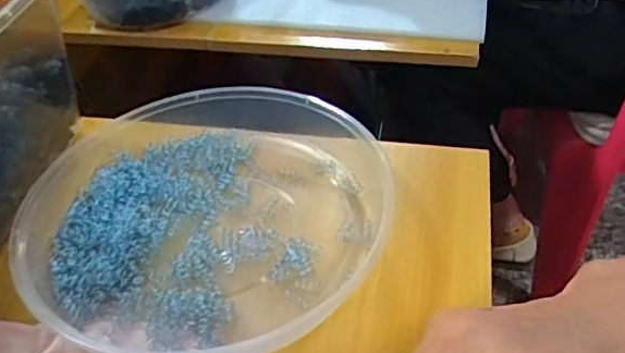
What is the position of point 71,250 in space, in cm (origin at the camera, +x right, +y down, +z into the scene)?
(-15.6, 4.7, 39.7)

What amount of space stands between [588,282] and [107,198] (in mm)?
314

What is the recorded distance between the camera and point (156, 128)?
497 mm

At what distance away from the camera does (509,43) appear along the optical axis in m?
0.699

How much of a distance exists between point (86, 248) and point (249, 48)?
0.351m

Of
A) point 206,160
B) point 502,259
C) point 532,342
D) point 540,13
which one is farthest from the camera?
point 502,259

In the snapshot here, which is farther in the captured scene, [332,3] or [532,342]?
[332,3]

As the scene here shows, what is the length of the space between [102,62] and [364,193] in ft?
2.899

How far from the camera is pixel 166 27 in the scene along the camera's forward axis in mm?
690

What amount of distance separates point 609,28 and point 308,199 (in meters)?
0.471

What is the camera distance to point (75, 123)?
0.480m

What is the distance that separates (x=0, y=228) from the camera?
0.404 metres

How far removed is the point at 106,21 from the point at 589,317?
641 millimetres

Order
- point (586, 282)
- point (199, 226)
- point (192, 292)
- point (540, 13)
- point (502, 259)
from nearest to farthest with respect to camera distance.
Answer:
point (586, 282), point (192, 292), point (199, 226), point (540, 13), point (502, 259)

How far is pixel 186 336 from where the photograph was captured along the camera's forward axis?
0.350 m

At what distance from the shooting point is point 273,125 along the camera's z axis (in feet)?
1.571

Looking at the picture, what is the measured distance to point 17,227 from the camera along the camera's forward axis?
38.1 centimetres

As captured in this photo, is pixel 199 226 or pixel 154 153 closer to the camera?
pixel 199 226

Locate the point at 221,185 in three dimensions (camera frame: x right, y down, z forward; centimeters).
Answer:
(-6.6, 0.7, 44.1)

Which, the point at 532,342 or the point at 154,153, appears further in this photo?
the point at 154,153

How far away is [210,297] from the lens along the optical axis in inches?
14.41

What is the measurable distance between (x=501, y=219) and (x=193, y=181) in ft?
2.075

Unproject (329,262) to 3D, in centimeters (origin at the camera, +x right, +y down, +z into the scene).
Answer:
(1.1, 5.4, 38.4)
